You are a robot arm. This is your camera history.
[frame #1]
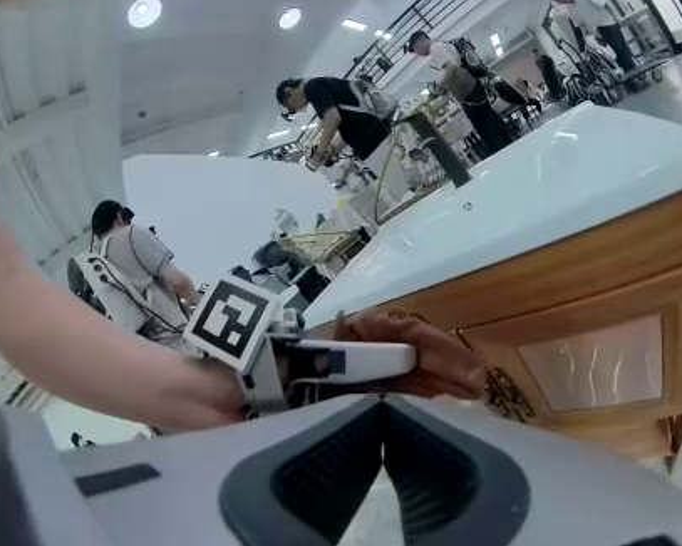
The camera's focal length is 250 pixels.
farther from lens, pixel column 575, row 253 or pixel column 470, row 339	Pixel column 470, row 339.
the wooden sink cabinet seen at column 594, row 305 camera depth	6 inches.
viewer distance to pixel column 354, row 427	3 inches.
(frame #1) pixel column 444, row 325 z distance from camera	11 inches.
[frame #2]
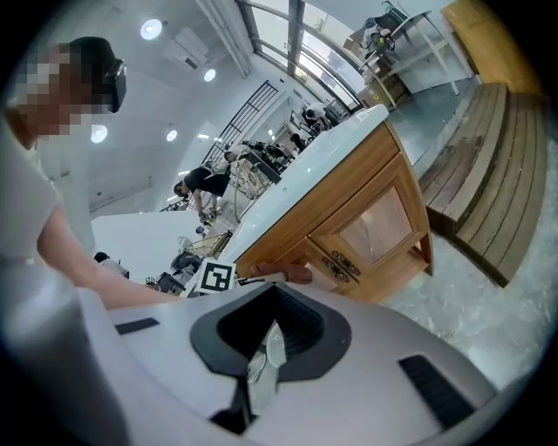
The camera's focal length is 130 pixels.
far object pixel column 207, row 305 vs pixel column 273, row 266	Pixel column 273, row 266.
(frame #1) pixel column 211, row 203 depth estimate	147 inches.
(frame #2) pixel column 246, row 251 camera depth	12 inches.
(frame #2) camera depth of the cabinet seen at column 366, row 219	10 inches.
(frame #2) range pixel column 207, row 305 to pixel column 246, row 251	9 inches.
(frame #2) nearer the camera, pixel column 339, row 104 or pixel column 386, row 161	Pixel column 386, row 161.
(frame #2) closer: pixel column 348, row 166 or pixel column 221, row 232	Pixel column 348, row 166.
